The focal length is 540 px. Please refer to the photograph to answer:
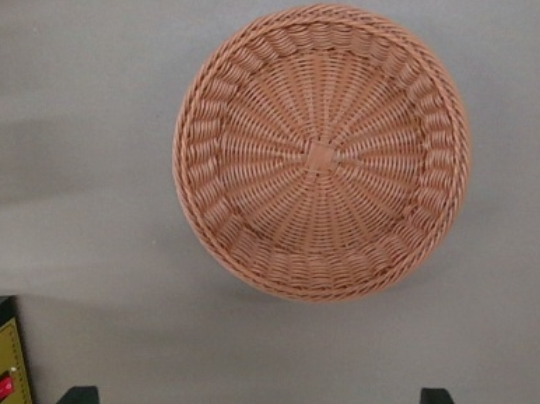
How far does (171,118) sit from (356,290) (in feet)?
0.881

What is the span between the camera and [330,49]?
1.806ft

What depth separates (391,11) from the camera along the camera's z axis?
1.827ft

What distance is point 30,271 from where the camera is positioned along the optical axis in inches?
25.10

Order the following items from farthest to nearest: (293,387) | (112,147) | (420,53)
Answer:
(293,387) > (112,147) > (420,53)

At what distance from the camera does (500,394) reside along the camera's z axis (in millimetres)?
626

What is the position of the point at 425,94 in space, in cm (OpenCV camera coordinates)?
(15.4, -10.6, 53.0)

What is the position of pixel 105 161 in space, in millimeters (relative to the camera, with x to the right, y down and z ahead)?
(-179, -44, 608)

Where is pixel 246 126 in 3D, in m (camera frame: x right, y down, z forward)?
(-0.023, -0.079, 0.578)

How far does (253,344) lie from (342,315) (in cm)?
11.0

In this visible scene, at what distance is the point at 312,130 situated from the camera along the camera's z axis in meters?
0.572

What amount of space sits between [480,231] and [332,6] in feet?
0.956

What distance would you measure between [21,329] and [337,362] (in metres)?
0.375

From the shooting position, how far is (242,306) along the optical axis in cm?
62.8

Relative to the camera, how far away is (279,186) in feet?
1.926

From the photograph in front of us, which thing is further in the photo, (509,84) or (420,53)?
(509,84)

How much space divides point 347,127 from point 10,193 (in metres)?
0.380

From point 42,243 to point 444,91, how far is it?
0.466 metres

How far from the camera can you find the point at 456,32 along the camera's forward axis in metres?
0.556

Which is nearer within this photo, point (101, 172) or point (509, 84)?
point (509, 84)

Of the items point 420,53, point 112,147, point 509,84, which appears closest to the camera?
point 420,53

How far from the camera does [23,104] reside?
0.602 meters
